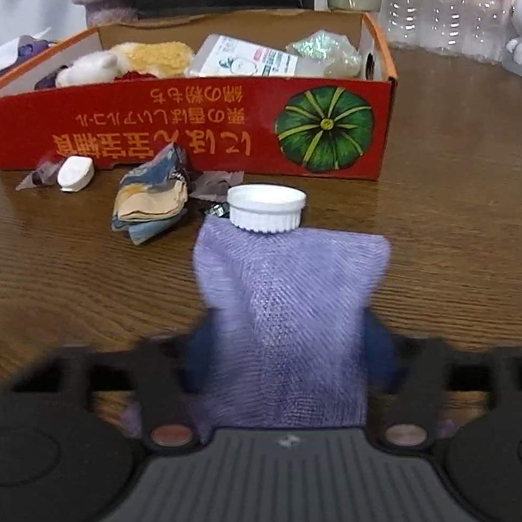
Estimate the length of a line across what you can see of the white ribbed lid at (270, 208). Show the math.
True size ≈ 3.7 cm
Edges: (228, 206), (301, 211)
Size in the image = √((301 - 228)² + (211 - 206)²) = 73 px
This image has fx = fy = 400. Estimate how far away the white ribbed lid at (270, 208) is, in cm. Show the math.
Depth = focal length · true size / size in the image = 400 · 3.7 / 73 = 20.3 cm
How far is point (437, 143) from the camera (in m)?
0.301
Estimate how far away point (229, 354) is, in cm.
13.8
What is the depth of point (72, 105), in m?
0.233
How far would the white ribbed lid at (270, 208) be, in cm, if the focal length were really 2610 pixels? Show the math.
Depth = focal length · true size / size in the image = 2610 · 3.7 / 73 = 132.3 cm
